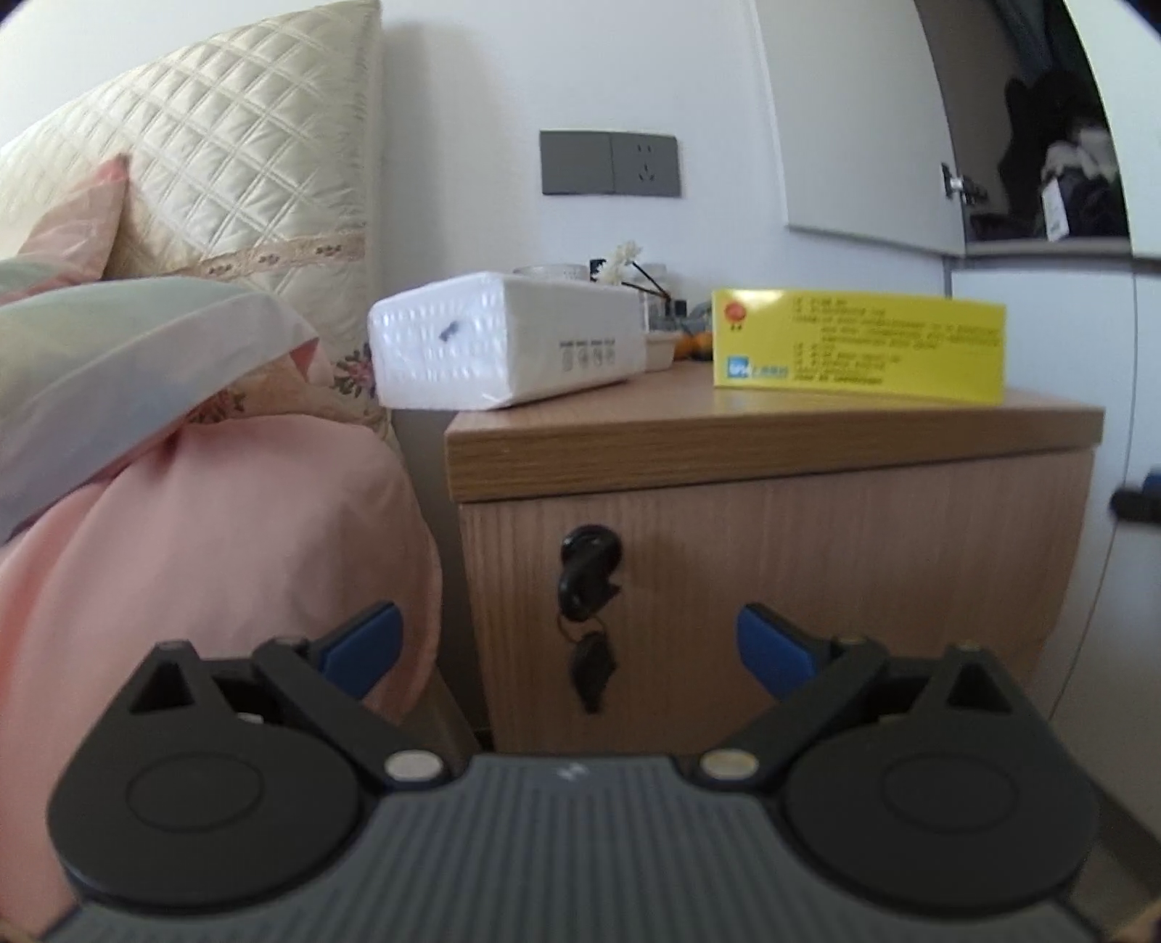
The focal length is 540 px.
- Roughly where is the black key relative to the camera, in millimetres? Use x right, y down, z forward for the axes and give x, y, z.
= [4, 29, 174]
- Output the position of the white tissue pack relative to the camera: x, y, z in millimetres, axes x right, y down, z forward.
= [-31, -58, 208]
